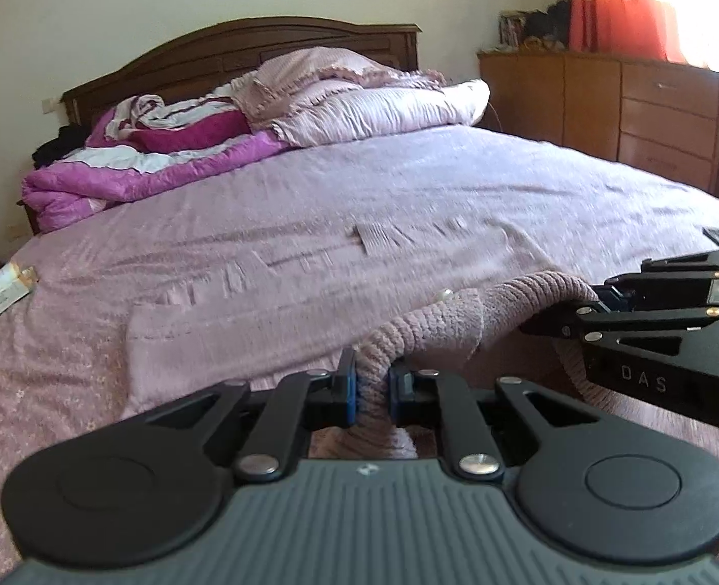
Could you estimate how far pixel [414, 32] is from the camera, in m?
The camera is 1.879 m from pixel [414, 32].
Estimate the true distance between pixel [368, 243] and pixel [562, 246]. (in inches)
Roughly 10.0 in in a straight line.
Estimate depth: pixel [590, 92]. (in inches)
Depth: 54.6 in.
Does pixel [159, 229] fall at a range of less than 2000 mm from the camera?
Yes
